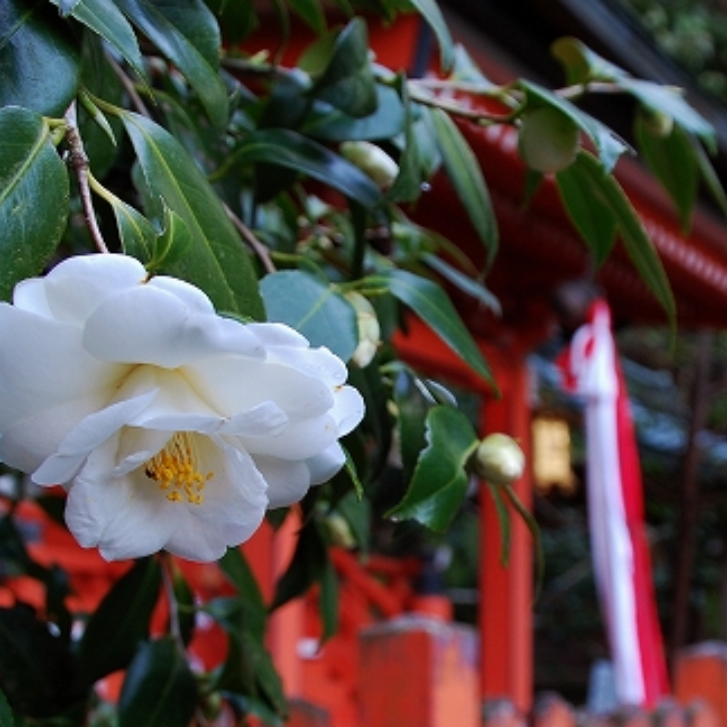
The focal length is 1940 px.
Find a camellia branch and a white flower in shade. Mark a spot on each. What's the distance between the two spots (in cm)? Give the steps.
Camellia branch: pixel (81, 176), depth ≈ 47.0 cm
White flower in shade: pixel (153, 407), depth ≈ 44.6 cm
Difference in the image plane ≈ 6.1 cm
Depth difference = 47.0 - 44.6 = 2.4 cm
Distance = √(difference in the image plane² + depth difference²) = √(6.1² + 2.4²) = 6.6 cm
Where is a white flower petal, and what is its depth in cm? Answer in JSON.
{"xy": [160, 330], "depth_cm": 43.9}
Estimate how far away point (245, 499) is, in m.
0.48
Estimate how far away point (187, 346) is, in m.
0.44
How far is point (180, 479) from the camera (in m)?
0.48
